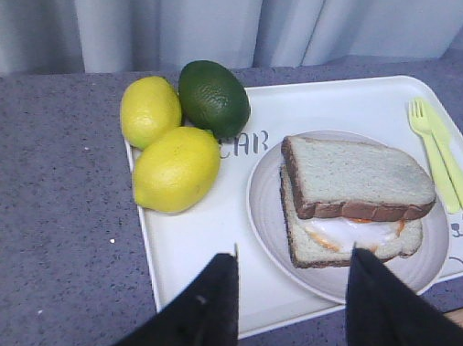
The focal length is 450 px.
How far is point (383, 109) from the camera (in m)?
0.55
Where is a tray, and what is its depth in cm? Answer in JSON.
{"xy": [367, 108], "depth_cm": 54.3}
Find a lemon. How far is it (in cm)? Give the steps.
Location: (176, 170)
Edge pixels: (166, 212), (186, 127)
Apparent span = √((186 − 166)² + (212 − 127)²) = 87 px
Actual span ≈ 7.6 cm
Distance from the camera = focal length × actual span / apparent span = 450 × 7.6 / 87 = 39.3 cm
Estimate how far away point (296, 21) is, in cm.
50.9
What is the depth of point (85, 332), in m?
0.34
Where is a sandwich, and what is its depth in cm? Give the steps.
Location: (360, 194)
Edge pixels: (282, 202), (435, 202)
Apparent span = 435 − 282 = 153 px
Actual span ≈ 13.9 cm
Distance from the camera = focal length × actual span / apparent span = 450 × 13.9 / 153 = 40.9 cm
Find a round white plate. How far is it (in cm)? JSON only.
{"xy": [417, 270], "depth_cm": 41.8}
